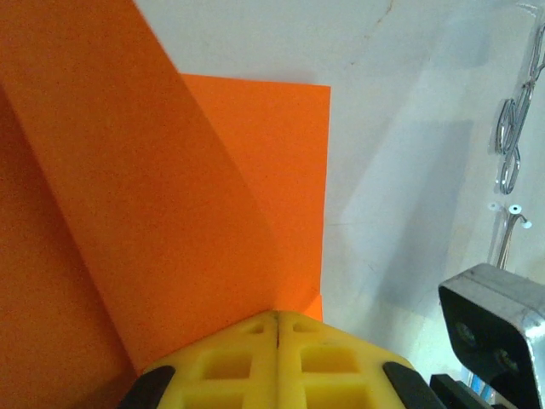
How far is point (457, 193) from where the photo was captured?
8.53 inches

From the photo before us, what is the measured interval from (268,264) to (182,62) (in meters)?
0.051

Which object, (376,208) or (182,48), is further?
(376,208)

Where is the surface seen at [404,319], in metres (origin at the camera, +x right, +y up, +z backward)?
(0.072, -0.063, -0.181)

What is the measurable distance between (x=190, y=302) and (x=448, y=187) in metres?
0.181

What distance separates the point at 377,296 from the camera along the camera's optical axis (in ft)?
0.489

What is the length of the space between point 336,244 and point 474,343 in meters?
0.072

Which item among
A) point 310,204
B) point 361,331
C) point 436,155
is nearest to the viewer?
point 310,204

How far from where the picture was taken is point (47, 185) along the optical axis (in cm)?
4.9

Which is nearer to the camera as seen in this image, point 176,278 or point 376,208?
point 176,278

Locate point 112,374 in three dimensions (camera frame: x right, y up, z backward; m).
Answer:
(-0.030, -0.032, -0.062)

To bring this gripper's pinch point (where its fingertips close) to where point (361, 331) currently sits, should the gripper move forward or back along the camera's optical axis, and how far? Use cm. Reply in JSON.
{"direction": "forward", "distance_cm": 5.0}

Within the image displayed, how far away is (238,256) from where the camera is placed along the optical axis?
7.8 cm

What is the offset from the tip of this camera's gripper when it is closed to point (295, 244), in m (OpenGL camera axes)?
(0.005, 0.024, -0.002)

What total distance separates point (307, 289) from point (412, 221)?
3.45 inches

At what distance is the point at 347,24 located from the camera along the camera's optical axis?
10.0cm

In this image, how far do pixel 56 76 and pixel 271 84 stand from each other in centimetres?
4.5

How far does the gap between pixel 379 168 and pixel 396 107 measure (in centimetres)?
2.5

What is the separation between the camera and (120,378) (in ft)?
0.208

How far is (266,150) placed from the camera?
81mm

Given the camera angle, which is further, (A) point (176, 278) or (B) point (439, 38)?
(B) point (439, 38)

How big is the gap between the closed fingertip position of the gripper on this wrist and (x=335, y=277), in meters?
0.034

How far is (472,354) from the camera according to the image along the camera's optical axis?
5.30 inches

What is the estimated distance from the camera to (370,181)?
0.126 m

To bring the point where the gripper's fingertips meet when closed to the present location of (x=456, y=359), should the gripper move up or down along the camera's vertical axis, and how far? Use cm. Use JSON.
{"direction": "down", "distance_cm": 10.9}

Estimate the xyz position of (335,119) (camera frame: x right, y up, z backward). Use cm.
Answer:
(1.9, 2.6, -10.3)

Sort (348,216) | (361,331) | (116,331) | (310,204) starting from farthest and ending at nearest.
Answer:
(361,331) → (348,216) → (310,204) → (116,331)
